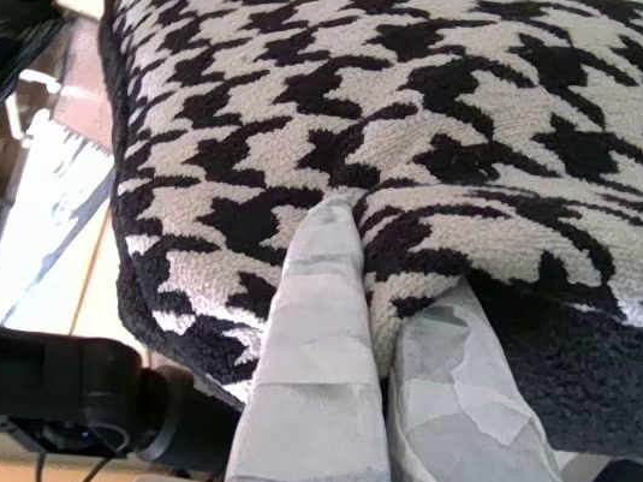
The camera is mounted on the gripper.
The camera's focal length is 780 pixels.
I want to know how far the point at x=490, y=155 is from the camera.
6.7 inches

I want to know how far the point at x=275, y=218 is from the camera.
6.2 inches

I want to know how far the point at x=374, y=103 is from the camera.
7.1 inches

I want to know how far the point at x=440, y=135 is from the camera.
6.8 inches

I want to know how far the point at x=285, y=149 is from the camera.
6.7 inches

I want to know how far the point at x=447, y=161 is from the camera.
6.6 inches

